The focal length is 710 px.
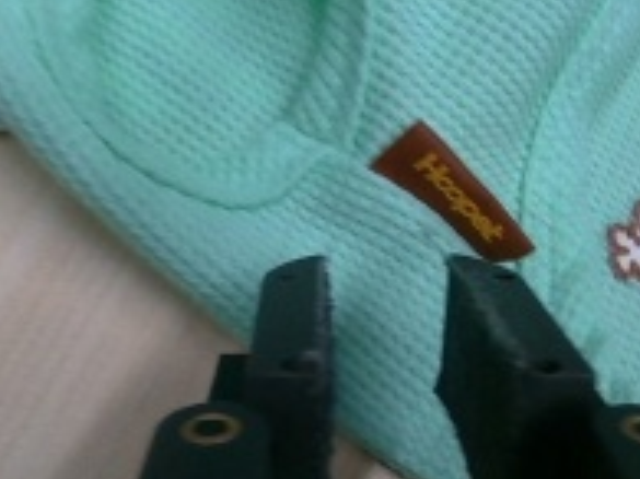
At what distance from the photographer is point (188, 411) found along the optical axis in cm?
7.0

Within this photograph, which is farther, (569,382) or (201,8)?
(201,8)

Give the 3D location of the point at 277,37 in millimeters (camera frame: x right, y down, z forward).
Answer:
(-8, -36, 130)

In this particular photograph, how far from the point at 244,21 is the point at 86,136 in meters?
0.04

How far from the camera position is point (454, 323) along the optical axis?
93 mm

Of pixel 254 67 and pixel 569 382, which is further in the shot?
pixel 254 67

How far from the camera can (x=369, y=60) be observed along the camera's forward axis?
128 mm

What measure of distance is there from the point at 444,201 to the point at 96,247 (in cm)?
6.3

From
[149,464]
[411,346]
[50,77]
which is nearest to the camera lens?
[149,464]

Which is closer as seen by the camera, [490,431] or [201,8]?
[490,431]

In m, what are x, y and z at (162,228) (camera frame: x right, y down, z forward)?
(-0.023, -0.002, 0.106)

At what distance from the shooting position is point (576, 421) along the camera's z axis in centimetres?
7.2

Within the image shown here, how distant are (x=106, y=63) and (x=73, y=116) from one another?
22 millimetres

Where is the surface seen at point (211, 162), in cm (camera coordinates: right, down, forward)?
(-1.8, -1.3, 11.8)

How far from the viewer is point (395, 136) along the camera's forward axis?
0.385 ft

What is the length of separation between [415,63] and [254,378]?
0.253 feet

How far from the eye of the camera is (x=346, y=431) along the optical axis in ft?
0.36

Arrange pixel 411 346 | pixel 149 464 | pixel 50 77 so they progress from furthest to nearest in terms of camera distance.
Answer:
1. pixel 50 77
2. pixel 411 346
3. pixel 149 464

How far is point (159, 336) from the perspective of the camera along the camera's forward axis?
12.5 centimetres

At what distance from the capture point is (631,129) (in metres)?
0.14

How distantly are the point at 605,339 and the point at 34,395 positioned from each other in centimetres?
9.7

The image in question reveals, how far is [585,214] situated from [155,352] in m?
0.08

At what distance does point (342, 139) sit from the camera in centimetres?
11.5
